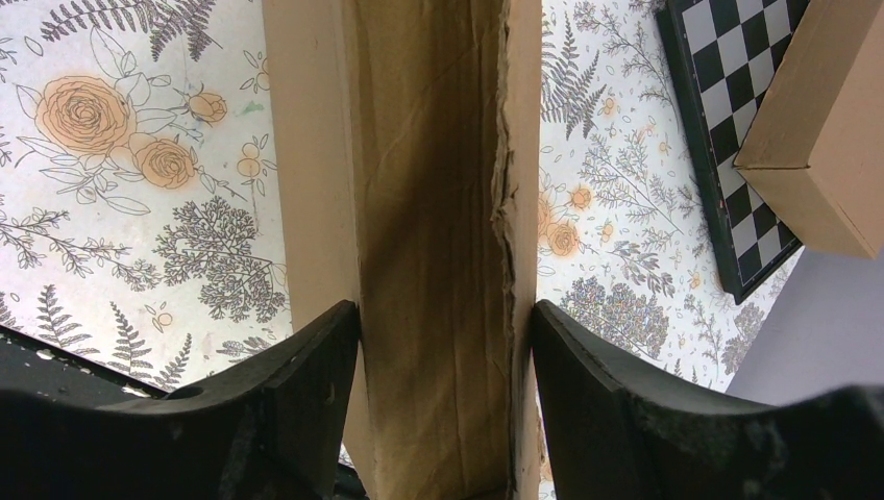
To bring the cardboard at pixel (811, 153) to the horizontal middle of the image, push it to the left.
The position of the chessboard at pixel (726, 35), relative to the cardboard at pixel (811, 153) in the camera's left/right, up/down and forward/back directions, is 2.4 inches left, 4.3 inches up and 0.7 inches forward.
